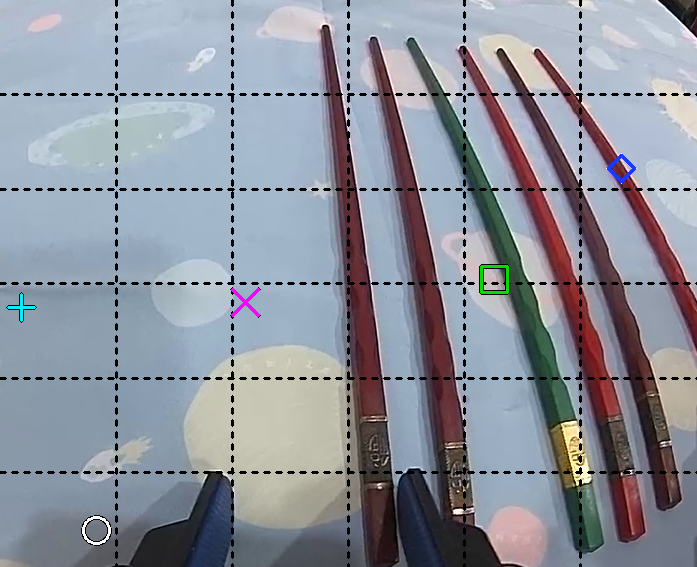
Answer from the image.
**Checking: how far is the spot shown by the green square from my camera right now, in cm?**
About 17.1 cm.

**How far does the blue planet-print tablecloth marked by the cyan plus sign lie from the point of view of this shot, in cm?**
About 13.6 cm.

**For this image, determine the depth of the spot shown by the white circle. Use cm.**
About 10.6 cm.

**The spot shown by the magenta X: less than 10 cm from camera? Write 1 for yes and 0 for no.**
0

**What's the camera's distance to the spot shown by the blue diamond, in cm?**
About 22.2 cm.

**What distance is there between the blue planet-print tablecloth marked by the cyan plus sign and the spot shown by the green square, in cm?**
About 15.6 cm.

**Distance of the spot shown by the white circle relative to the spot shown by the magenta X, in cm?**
About 7.8 cm.

